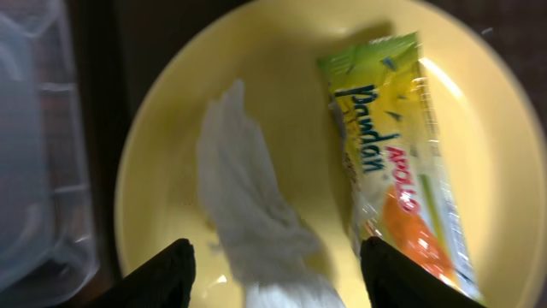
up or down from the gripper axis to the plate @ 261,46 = up
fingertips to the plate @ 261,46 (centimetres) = 8.6
